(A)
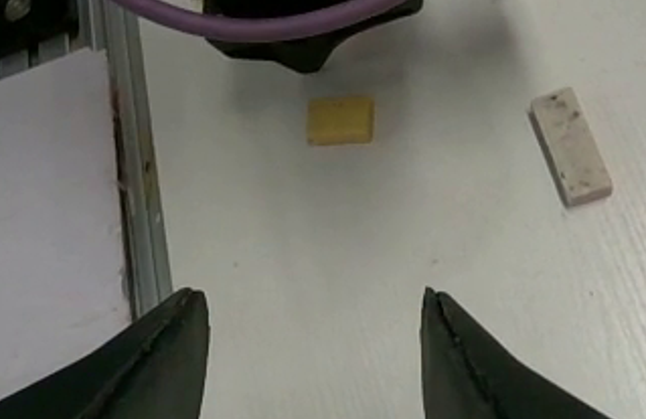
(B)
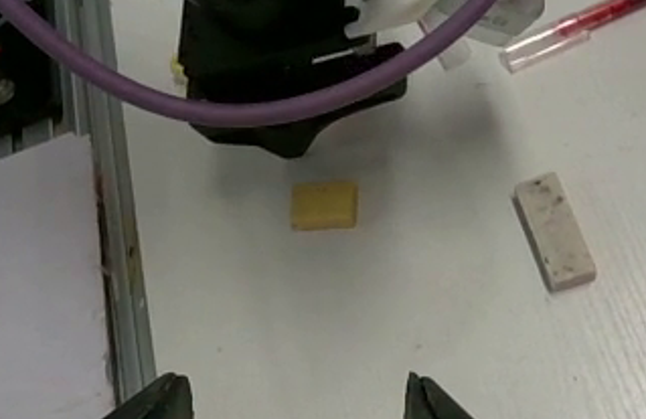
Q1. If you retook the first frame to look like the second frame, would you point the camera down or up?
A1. Up

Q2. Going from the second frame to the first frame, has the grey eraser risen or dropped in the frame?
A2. Risen

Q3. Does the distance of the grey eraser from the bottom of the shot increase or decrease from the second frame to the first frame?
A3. Increase

